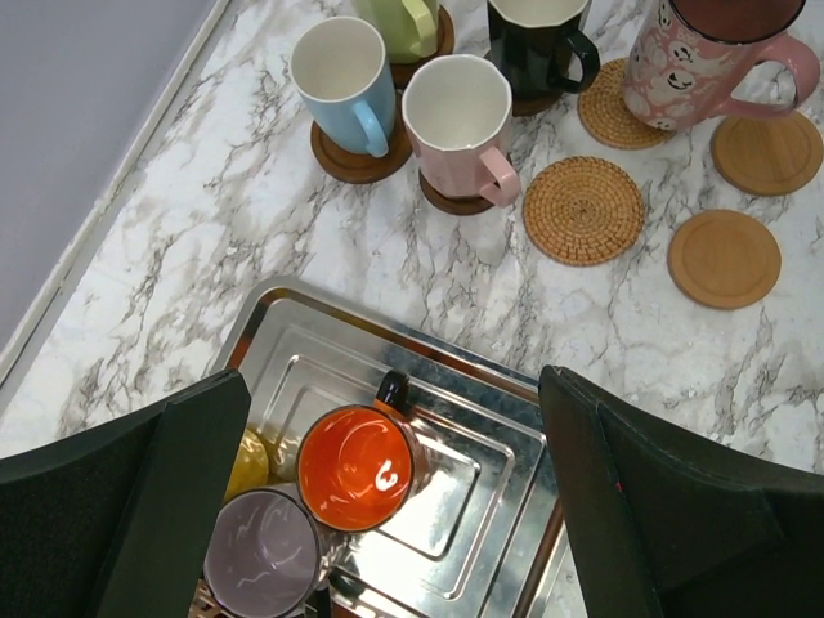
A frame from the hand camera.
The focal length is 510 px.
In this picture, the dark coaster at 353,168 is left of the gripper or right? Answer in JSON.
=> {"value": "left"}
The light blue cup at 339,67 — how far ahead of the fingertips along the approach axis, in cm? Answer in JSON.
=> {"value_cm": 38.1}
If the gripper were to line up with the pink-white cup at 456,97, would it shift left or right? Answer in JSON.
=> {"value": "right"}
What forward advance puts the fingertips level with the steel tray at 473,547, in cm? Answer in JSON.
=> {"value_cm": 3.8}
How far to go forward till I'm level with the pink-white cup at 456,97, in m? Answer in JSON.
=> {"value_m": 0.314}
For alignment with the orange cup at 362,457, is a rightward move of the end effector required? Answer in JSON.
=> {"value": false}
